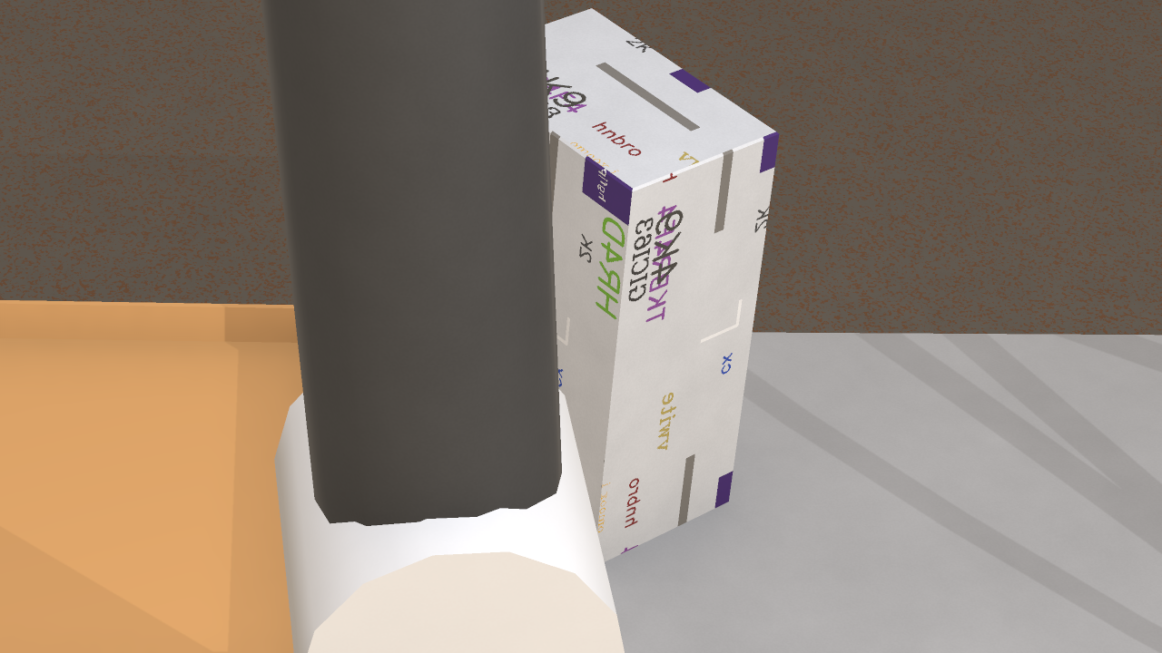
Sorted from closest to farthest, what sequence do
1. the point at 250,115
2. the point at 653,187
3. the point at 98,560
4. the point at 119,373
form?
the point at 653,187 < the point at 98,560 < the point at 119,373 < the point at 250,115

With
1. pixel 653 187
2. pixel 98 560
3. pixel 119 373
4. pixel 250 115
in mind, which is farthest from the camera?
pixel 250 115

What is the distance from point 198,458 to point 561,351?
157mm

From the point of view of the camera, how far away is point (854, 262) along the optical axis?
2712mm

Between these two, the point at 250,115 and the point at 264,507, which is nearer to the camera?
the point at 264,507

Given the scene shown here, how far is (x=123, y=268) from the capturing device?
102.92 inches

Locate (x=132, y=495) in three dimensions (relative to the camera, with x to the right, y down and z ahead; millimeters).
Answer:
(-167, 63, 1055)

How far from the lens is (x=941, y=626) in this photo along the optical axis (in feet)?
3.395

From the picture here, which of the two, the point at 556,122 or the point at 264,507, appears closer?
the point at 556,122

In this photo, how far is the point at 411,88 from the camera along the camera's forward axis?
0.695 m

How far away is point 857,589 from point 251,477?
231 millimetres

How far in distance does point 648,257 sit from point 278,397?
204mm

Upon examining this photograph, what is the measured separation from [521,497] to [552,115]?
230mm

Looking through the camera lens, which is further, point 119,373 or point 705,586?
point 119,373

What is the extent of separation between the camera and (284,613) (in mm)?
1009

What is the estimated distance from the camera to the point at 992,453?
1.120 metres

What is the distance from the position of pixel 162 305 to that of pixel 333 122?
434mm

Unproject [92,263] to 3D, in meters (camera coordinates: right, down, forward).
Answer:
(-0.451, -0.058, 2.616)

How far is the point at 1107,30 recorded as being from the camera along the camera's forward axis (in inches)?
122.66

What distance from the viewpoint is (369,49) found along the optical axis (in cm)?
68.8

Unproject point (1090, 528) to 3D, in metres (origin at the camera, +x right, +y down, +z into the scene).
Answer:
(0.195, 0.077, 1.087)

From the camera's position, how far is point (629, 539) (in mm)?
1051

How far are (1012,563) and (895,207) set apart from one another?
5.734ft
